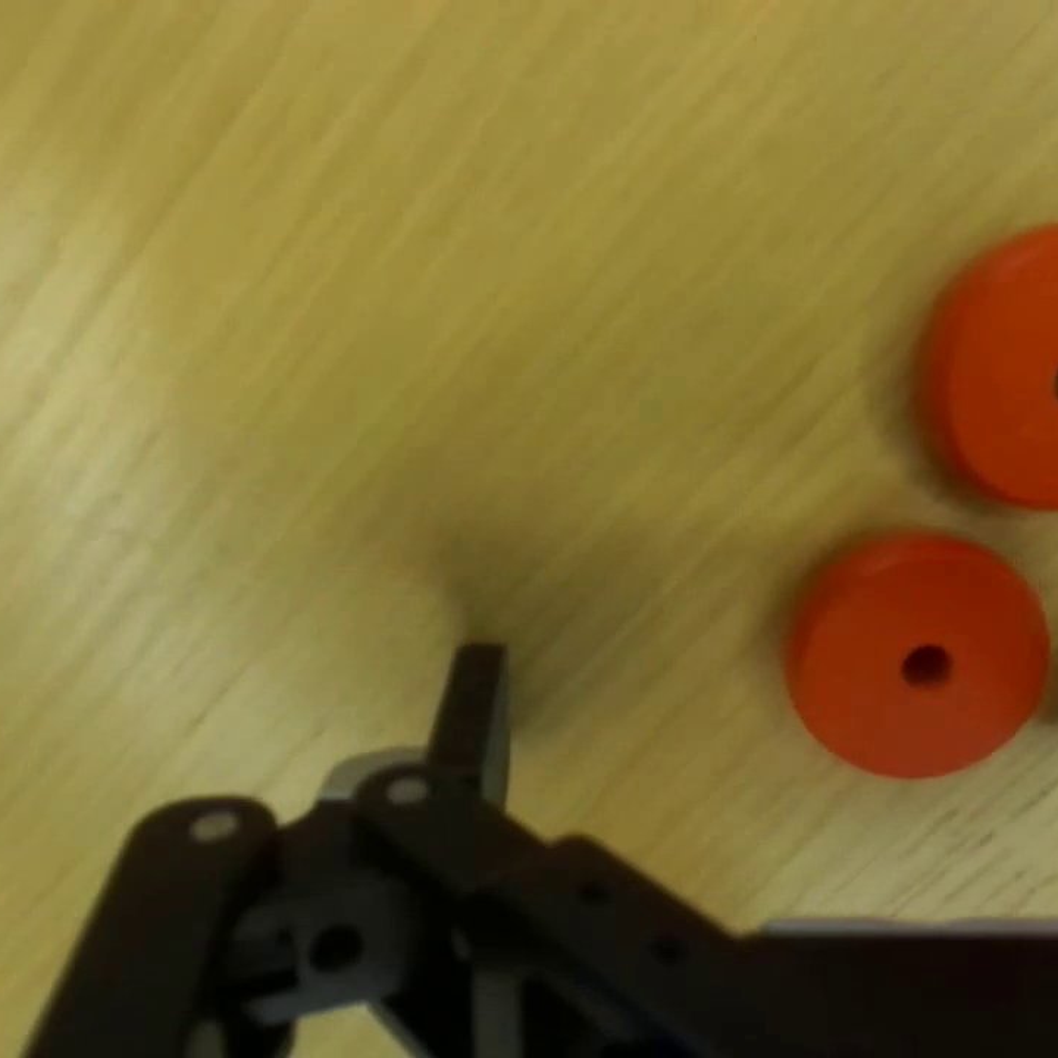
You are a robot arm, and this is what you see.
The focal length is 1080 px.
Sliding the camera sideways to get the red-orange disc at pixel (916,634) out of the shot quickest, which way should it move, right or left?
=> left
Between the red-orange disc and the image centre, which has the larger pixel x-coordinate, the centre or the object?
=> the object
